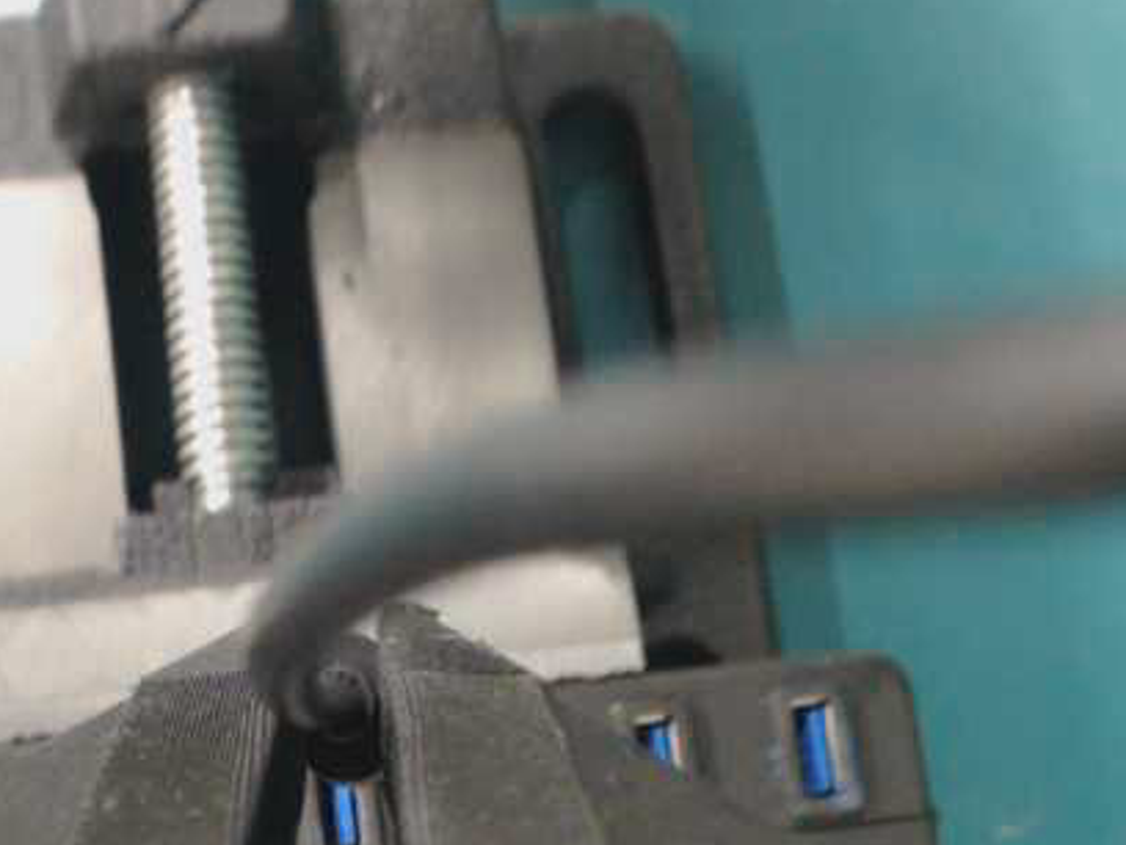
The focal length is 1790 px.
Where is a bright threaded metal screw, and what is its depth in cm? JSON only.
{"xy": [222, 396], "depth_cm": 24.4}
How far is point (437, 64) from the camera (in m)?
0.27
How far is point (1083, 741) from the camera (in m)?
0.29
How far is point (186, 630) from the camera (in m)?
0.23
